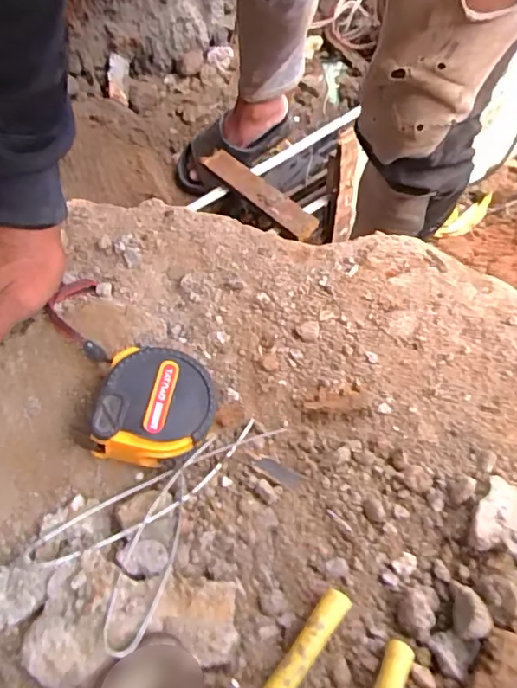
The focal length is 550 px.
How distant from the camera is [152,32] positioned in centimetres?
127.0

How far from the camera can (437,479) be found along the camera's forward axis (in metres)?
0.340

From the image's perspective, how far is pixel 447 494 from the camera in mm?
333

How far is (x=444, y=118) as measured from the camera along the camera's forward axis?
47.5cm

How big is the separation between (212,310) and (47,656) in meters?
0.250

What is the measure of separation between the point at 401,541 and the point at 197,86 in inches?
50.30

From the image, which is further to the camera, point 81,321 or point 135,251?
point 135,251

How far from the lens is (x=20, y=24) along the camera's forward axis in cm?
30.7

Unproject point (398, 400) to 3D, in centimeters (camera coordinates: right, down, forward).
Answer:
(9.7, 3.9, 37.6)

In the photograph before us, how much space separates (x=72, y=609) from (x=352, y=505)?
0.165m

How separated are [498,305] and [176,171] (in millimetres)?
913

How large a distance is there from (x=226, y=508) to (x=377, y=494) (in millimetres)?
93

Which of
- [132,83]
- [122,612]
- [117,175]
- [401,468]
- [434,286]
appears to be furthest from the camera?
[132,83]

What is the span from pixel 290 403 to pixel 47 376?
16.3 cm

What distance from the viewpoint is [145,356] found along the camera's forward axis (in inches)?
13.03

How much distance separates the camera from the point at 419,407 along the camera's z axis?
0.373m

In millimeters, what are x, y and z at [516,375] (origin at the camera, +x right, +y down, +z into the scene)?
(184, 22, 390)

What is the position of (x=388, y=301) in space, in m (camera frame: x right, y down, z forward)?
(0.101, -0.033, 0.426)

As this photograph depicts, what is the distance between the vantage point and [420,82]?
0.463 m

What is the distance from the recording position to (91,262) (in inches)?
18.00

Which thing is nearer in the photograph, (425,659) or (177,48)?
(425,659)

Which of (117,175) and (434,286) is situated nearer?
(434,286)

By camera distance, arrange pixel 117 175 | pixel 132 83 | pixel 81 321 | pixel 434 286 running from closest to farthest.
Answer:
pixel 81 321
pixel 434 286
pixel 117 175
pixel 132 83
